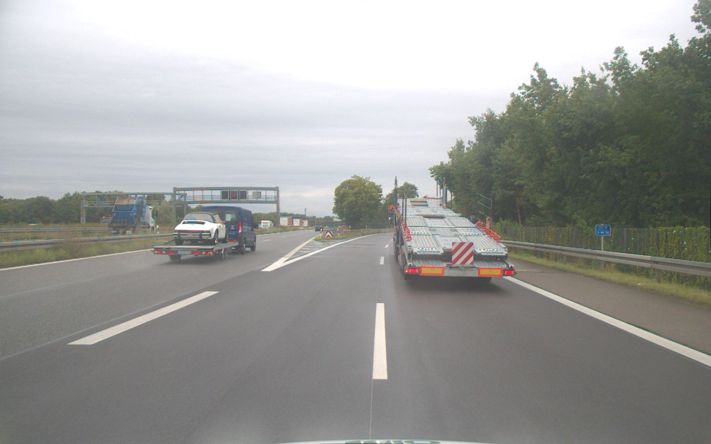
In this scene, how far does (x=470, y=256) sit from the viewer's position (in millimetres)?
13216

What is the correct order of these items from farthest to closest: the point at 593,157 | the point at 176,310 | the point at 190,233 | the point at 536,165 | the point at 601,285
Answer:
the point at 536,165, the point at 593,157, the point at 190,233, the point at 601,285, the point at 176,310

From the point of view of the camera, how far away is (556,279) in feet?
59.3

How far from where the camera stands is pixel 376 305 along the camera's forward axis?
1168cm

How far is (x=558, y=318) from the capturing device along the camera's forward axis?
10.3 metres

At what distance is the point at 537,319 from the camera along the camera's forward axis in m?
10.1

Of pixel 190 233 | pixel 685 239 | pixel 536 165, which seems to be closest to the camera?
pixel 685 239

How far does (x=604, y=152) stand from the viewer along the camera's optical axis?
27.2 m

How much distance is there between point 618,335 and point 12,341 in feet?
27.3

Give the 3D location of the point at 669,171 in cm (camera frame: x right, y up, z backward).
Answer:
(1174, 169, -2277)

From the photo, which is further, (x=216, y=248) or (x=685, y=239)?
(x=216, y=248)

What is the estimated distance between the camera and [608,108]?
27.6m

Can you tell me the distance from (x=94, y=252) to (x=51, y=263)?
4.25 m

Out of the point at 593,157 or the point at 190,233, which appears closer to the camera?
the point at 190,233

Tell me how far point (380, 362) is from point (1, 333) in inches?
213

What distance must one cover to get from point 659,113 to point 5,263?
948 inches

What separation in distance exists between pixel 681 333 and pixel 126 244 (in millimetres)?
28767

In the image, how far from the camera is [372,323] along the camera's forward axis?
956 cm

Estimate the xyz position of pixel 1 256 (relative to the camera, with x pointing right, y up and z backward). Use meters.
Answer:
(-11.71, -1.20, -19.45)

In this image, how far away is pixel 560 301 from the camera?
41.4 feet

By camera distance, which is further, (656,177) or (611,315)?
(656,177)

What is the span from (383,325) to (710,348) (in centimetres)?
450

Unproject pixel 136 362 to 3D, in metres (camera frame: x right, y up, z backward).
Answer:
(-2.52, -1.53, -6.69)
